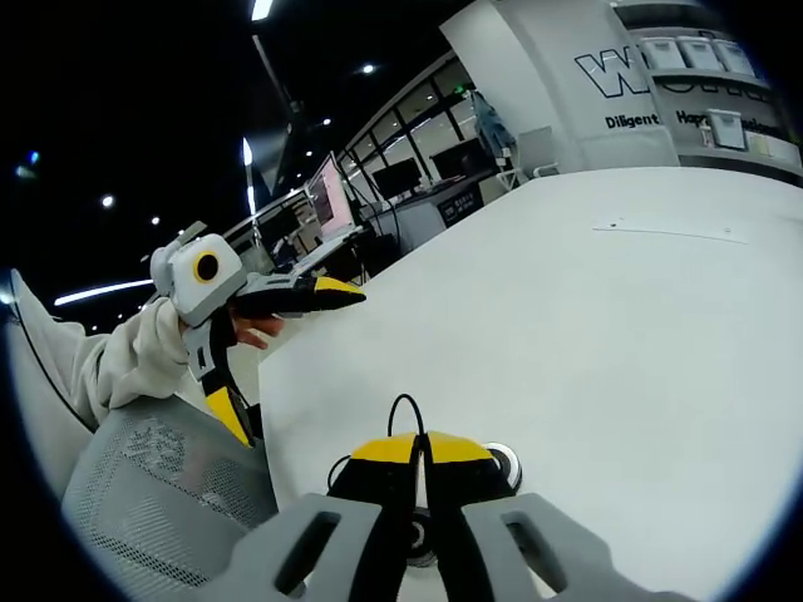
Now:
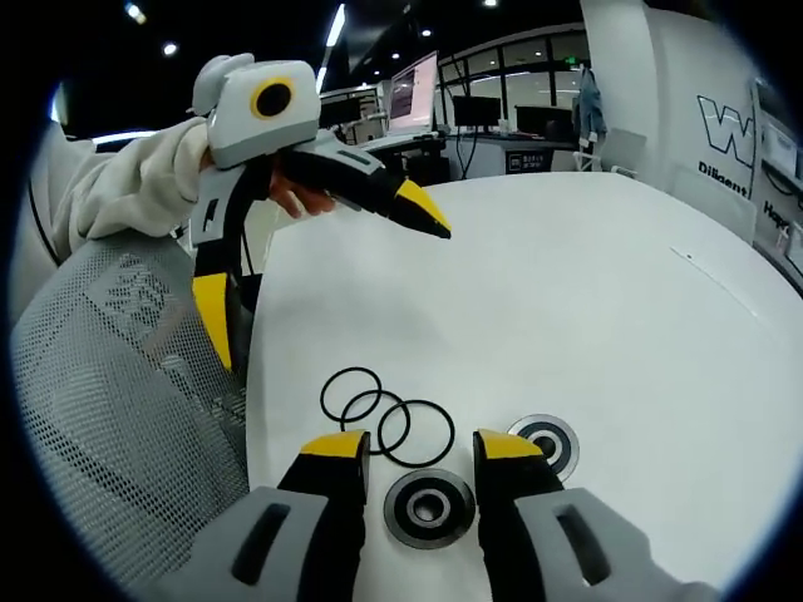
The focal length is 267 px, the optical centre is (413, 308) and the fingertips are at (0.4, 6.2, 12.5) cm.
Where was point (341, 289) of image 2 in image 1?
[324, 399]
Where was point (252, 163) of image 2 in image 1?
[214, 315]
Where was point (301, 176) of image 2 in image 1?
[252, 312]
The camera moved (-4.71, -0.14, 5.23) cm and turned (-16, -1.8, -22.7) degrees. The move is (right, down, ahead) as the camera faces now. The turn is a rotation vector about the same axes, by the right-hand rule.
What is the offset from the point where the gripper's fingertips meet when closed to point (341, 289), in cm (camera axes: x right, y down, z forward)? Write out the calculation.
In image 1: (324, 399)
Lens distortion: too large to triangulate
Estimated depth ≈ 27.0 cm
Right of the camera = (x − centre x) × depth / focal length = (341 − 413) × 27.0 / 267 = -7.3 cm
Down from the camera = (y − centre y) × depth / focal length = (289 − 308) × 27.0 / 267 = -1.9 cm
From the fingertips = (right, down, depth) − fingertips = (-7.3, -1.9, 27.0) − (0.4, 6.2, 12.5) = (-7.7, -8.1, 14.5) cm
Would the fingertips close on that exact spot? no
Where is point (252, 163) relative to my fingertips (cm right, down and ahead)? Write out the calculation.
In image 1: (214, 315)
Lens distortion: too large to triangulate
Estimated depth ≈ 13.6 cm
Right of the camera ≈ -10.8 cm
Down from the camera ≈ -9.8 cm
From the fingertips = (right, down, depth) − fingertips = (-10.8, -9.8, 13.6) − (0.4, 6.2, 12.5) = (-11.2, -16.0, 1.1) cm
Would the fingertips close on that exact spot? no
